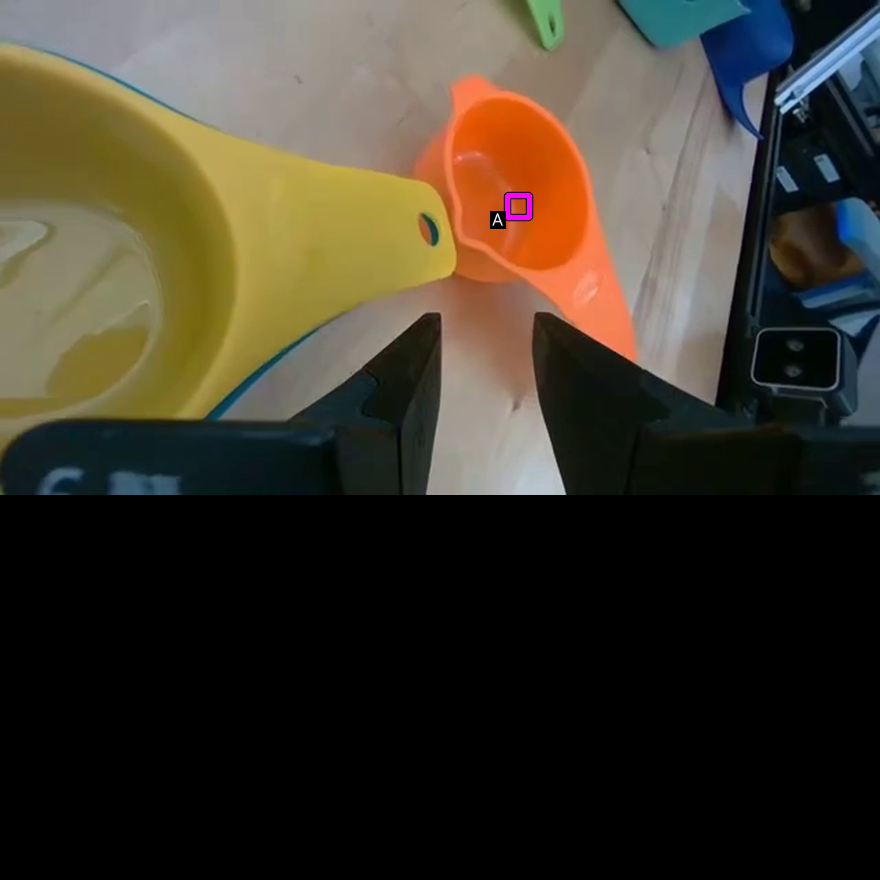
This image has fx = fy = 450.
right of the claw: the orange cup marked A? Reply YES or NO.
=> YES
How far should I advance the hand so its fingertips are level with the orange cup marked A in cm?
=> 10.1 cm
